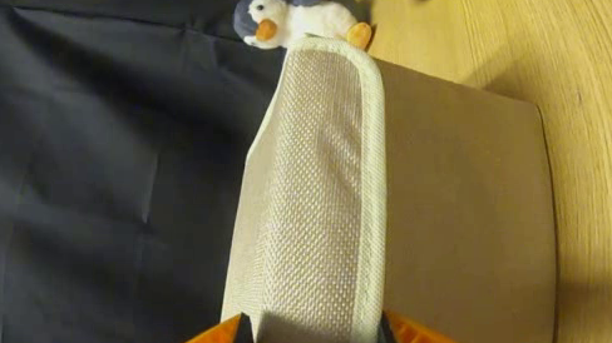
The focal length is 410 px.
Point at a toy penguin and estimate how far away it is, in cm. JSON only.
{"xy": [274, 19], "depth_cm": 59.3}
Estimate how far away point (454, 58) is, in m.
0.370
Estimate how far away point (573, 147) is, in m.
0.215
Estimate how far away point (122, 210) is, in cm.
94.8
